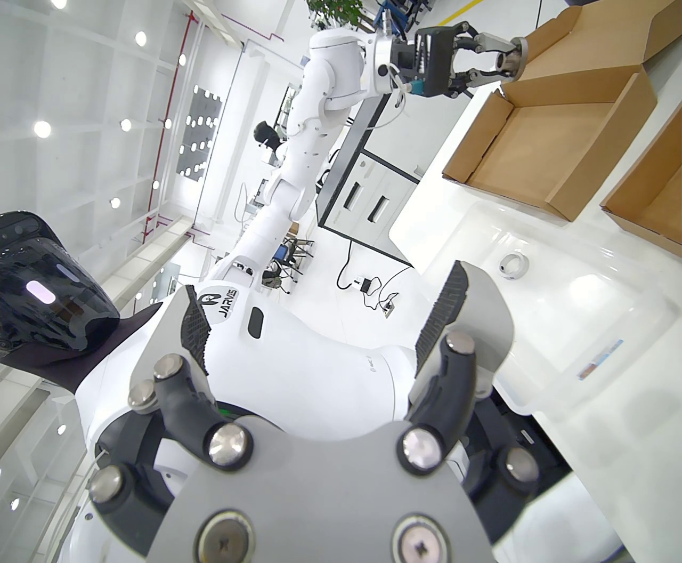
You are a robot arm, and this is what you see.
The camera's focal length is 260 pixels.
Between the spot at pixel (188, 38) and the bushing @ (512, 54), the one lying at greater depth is the spot at pixel (188, 38).
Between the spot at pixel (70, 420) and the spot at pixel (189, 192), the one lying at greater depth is the spot at pixel (189, 192).
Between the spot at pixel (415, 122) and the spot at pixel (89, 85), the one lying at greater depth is the spot at pixel (89, 85).
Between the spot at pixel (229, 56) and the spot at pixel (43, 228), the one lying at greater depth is the spot at pixel (229, 56).
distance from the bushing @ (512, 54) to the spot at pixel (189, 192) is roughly 6.96 metres
